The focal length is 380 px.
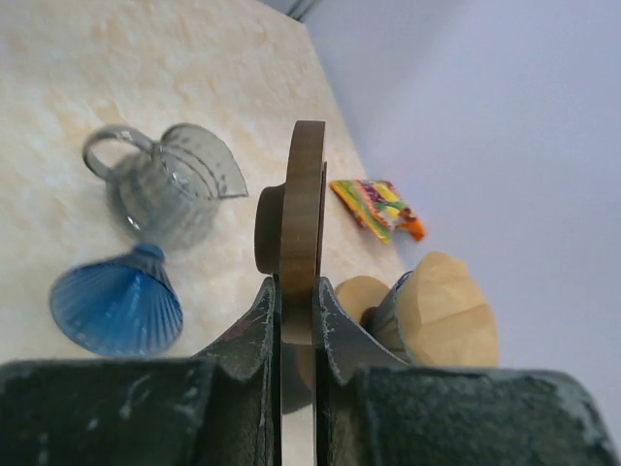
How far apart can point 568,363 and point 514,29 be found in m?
0.50

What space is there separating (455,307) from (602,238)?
13.09 inches

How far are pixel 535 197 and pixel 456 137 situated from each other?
158mm

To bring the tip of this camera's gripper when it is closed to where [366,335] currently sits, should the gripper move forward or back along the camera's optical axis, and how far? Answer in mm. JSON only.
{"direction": "back", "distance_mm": 58}

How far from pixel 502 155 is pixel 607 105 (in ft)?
0.46

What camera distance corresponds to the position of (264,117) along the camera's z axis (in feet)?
1.91

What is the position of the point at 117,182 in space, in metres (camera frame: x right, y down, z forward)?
(-0.172, -0.048, 0.337)

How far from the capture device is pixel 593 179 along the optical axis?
51.2 centimetres

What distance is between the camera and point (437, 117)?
0.65m

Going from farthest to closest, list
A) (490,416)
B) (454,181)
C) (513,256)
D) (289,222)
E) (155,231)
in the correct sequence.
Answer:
(454,181)
(513,256)
(155,231)
(289,222)
(490,416)

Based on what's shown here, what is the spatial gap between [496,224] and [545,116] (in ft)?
0.56

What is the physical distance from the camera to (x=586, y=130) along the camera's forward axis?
51.3 centimetres

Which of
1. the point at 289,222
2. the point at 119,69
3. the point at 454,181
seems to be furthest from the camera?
the point at 454,181

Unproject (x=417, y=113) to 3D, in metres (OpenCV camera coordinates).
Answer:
(0.191, -0.219, 0.675)

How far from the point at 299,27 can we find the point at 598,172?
2.013 ft

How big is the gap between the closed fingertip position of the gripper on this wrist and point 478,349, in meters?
0.21

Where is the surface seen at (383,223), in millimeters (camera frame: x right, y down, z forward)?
(116, -20, 602)

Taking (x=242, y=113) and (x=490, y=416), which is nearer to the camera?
(x=490, y=416)

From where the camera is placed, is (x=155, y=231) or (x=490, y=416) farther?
(x=155, y=231)

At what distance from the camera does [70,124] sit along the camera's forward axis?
363 millimetres

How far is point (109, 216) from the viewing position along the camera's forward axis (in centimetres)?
35.5

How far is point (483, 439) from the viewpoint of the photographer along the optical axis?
0.098 ft

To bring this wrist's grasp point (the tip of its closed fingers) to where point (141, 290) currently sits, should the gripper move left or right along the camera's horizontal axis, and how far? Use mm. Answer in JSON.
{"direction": "left", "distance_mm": 139}

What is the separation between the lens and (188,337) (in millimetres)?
361

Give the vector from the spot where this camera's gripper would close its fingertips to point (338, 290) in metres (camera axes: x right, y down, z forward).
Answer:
(0.027, 0.026, 0.171)

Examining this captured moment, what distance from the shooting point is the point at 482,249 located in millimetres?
616

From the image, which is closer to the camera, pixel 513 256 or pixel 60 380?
pixel 60 380
